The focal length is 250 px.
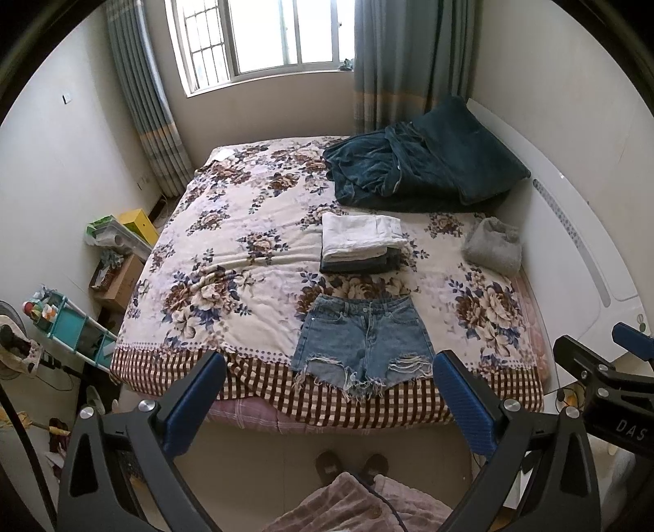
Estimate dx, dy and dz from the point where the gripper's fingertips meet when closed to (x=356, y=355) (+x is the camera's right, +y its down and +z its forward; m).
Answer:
(0.089, 0.205, 0.624)

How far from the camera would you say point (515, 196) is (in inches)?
39.18

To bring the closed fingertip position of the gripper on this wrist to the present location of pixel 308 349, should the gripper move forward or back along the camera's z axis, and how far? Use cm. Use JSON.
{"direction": "forward", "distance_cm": 63.9}

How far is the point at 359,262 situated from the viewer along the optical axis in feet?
2.975

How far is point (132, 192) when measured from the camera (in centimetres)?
164.0

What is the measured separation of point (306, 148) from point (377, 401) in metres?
1.518

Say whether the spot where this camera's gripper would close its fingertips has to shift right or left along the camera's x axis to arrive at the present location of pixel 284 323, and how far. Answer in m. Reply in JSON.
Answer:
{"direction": "left", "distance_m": 0.147}

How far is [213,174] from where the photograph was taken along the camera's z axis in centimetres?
144.0

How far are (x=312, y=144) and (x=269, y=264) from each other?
102.2 centimetres

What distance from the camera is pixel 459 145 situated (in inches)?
41.07

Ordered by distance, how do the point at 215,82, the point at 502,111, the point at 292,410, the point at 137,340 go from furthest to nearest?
the point at 215,82, the point at 502,111, the point at 137,340, the point at 292,410

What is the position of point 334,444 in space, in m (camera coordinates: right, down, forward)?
(0.029, 0.767, 0.977)

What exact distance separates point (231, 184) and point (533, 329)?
173.4cm

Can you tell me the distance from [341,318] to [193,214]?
1.011 m

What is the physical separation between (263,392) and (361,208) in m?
0.897

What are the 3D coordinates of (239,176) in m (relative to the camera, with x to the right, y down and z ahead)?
(-0.545, -0.628, 1.391)

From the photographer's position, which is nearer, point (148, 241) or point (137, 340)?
point (137, 340)

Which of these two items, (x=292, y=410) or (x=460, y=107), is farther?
(x=460, y=107)

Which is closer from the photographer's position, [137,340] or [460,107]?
[137,340]

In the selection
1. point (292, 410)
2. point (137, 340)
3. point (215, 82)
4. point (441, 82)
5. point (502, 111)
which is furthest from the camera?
point (215, 82)

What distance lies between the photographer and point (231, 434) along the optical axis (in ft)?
3.264

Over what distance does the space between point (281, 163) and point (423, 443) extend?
1.733 meters

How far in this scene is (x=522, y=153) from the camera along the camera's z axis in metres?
0.891

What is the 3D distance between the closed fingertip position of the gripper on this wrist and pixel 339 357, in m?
0.656

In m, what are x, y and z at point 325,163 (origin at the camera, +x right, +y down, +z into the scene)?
(-0.011, -0.683, 1.383)

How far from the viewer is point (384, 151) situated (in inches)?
47.03

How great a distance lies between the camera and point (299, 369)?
0.728m
